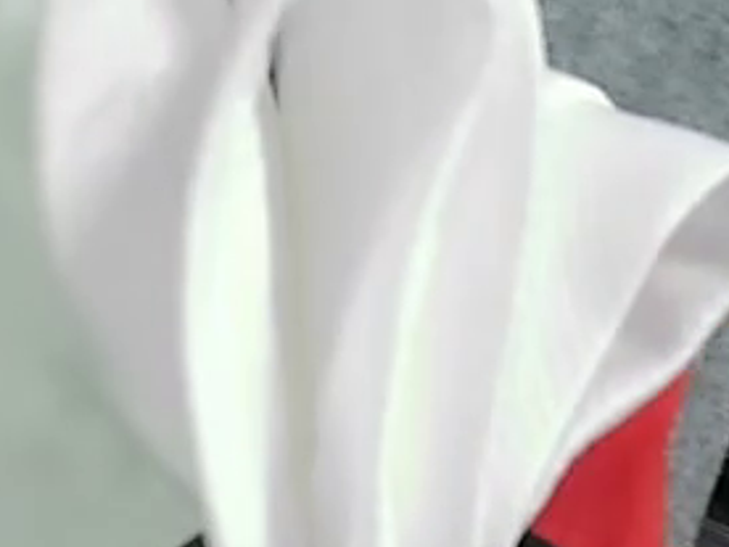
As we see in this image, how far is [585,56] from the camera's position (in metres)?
0.266

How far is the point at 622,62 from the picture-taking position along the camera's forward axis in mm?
267

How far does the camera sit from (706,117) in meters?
0.266

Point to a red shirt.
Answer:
(622, 508)

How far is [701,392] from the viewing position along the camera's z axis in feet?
0.819

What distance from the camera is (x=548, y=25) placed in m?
0.265

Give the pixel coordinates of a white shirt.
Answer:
(307, 181)

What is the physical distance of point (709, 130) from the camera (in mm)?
266
